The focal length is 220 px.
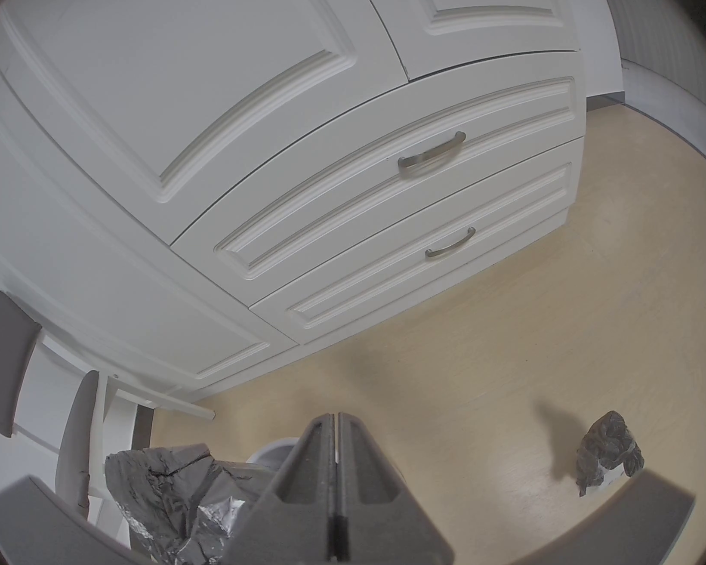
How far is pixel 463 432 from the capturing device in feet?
1.140

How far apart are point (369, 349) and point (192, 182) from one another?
0.491m

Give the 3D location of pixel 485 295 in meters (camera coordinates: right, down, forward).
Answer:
(0.315, 0.027, 0.490)

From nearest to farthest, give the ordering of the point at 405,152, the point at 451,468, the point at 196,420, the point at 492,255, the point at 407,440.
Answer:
the point at 405,152
the point at 451,468
the point at 407,440
the point at 492,255
the point at 196,420

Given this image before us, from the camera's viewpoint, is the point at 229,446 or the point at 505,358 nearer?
the point at 505,358

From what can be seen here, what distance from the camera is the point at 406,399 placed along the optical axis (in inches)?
16.99

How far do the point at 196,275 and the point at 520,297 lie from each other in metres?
0.658

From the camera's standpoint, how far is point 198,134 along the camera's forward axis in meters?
0.196

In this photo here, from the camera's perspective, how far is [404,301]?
20.75 inches

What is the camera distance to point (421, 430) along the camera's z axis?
0.382 meters

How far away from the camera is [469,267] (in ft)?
1.645

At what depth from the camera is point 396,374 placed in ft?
1.553

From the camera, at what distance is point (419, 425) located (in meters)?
0.389

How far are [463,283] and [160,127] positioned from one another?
0.637 meters

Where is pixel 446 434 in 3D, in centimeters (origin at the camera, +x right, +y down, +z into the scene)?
(18.8, 28.6, 35.8)

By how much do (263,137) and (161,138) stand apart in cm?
12.6

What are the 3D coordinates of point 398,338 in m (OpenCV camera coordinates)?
(0.110, 0.133, 0.522)

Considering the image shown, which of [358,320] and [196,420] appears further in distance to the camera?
[196,420]

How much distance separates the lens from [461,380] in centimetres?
40.9

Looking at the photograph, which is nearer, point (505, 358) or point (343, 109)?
point (343, 109)

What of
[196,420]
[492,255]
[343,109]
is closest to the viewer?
[343,109]

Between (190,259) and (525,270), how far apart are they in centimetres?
70.0

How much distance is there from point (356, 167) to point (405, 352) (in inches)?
15.57
